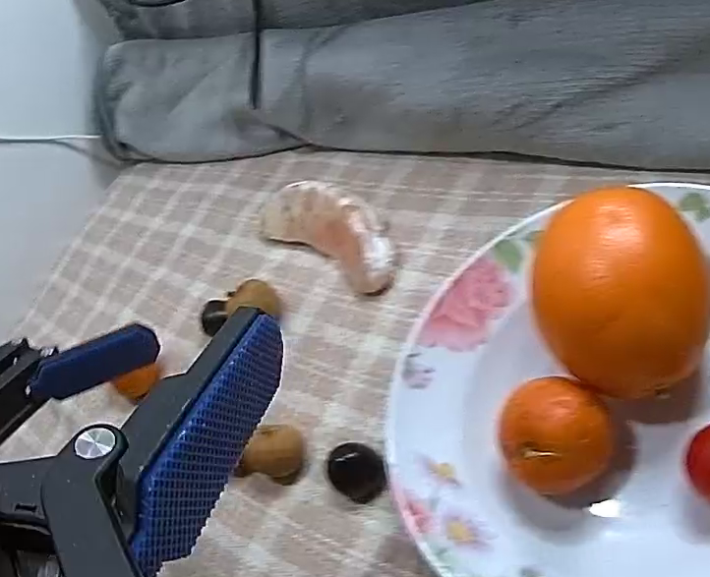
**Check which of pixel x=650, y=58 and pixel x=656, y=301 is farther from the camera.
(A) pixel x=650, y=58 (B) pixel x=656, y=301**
A

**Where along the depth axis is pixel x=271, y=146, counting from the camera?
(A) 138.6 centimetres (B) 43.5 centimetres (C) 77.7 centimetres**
B

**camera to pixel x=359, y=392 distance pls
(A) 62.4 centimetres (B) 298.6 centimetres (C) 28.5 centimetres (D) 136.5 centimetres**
C

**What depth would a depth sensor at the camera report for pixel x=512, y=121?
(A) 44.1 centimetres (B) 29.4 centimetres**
B

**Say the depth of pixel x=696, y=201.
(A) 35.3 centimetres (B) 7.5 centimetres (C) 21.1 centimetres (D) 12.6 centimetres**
C

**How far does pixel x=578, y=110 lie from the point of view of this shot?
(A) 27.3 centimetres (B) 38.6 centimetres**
A

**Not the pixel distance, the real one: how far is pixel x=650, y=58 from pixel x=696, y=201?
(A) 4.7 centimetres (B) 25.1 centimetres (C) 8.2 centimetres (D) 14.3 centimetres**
C

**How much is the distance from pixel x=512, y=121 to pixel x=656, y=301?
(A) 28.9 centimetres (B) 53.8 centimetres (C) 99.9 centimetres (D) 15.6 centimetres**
D

